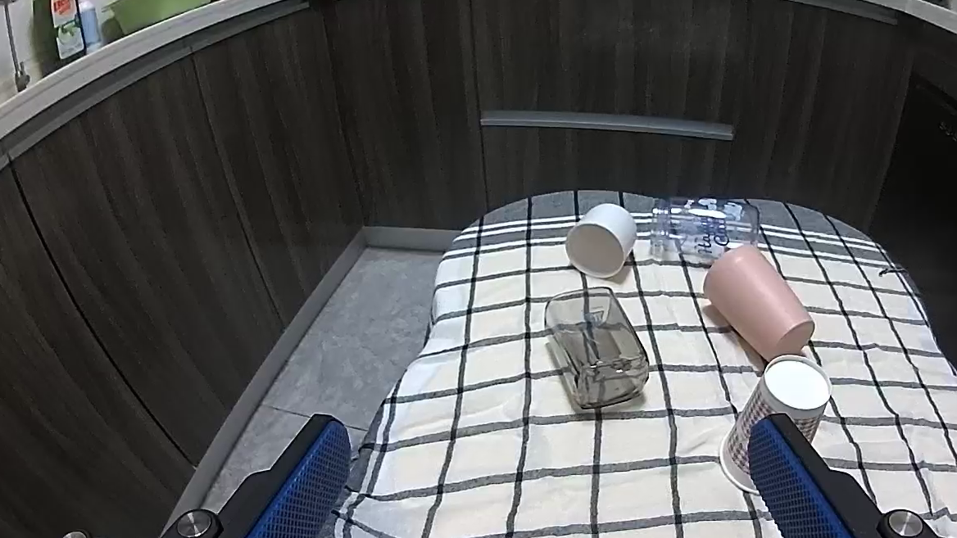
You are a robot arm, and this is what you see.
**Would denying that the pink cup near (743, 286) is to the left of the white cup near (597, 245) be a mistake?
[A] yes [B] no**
B

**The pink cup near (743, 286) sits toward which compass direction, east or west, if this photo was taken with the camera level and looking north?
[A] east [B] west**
A

